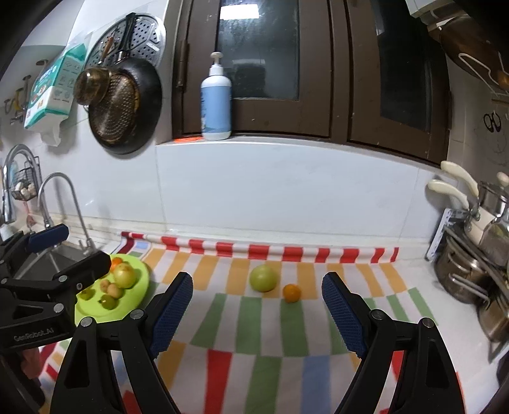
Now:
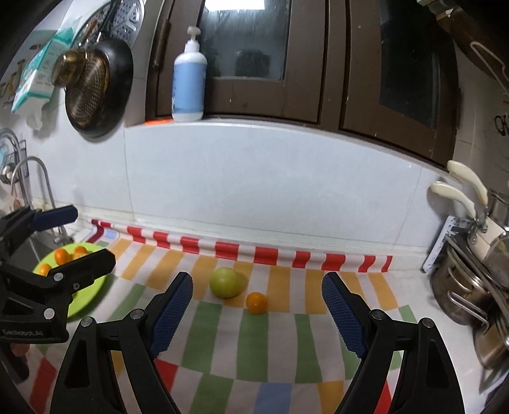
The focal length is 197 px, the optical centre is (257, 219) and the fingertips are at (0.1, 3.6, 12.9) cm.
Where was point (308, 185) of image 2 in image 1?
[325, 192]
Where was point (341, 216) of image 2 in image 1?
[353, 216]
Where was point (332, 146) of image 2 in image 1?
[342, 157]
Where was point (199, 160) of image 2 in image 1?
[230, 174]
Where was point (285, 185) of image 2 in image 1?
[306, 193]
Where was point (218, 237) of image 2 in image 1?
[251, 241]
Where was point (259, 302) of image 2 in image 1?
[294, 292]
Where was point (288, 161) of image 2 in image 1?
[308, 172]
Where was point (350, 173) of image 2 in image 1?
[359, 179]
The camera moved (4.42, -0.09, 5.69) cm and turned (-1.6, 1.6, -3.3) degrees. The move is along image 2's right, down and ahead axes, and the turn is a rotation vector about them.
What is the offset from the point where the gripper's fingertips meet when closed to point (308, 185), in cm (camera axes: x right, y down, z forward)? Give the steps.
Match in image 1: (325, 192)
Lens distortion: too large to triangulate
Depth: about 32.0 cm
Right of the camera: about 8.7 cm
Down from the camera: about -5.6 cm
Offset = (right, down, depth) - fingertips = (8.7, -5.6, 32.0) - (0.1, 3.6, 12.9) = (8.6, -9.2, 19.1) cm
Between the fingers? no
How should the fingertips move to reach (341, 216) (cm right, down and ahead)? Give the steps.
Match in image 1: (353, 216)
Lens distortion: small
Without the rotation = (353, 216) rotated by (1.6, -1.6, 3.3) degrees = (346, 216)
Shift in x = 346 - 341 = 5 px, too small to triangulate
Depth: about 34.1 cm
Right of the camera: about 15.6 cm
Down from the camera: about -0.5 cm
Offset = (right, down, depth) - fingertips = (15.6, -0.5, 34.1) - (0.1, 3.6, 12.9) = (15.5, -4.1, 21.2) cm
Between the fingers? no
